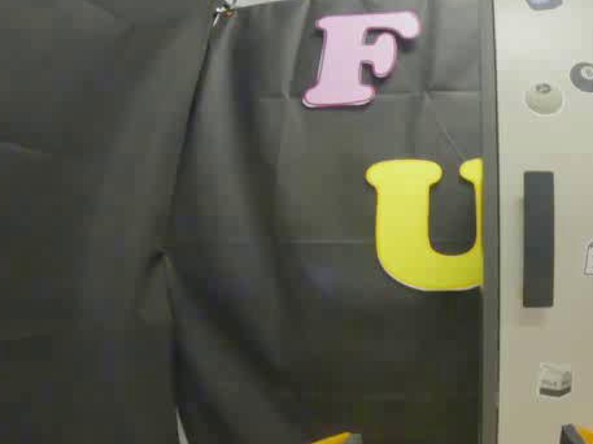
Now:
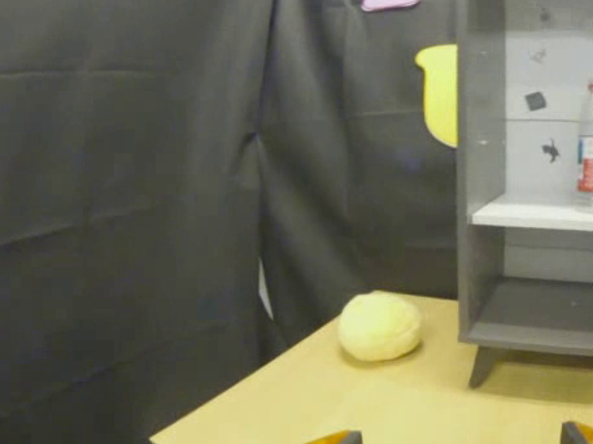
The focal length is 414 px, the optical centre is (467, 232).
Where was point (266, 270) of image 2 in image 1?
[186, 426]
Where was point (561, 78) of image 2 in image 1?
hidden
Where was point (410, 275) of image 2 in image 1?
[359, 431]
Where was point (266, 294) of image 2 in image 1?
[184, 442]
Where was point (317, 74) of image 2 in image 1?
[242, 182]
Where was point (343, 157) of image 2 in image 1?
[271, 291]
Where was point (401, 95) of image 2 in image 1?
[345, 220]
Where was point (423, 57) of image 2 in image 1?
[377, 173]
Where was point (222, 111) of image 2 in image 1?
[128, 217]
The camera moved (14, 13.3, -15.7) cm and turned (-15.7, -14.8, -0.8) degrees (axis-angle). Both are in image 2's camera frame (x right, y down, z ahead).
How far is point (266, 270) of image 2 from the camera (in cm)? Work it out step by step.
In image 1: (186, 426)
Lens distortion: too large to triangulate
Depth by eye ≈ 117.9 cm
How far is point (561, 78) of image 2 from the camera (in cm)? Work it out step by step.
In image 1: hidden, so can't triangulate
Depth by eye ≈ 79.0 cm
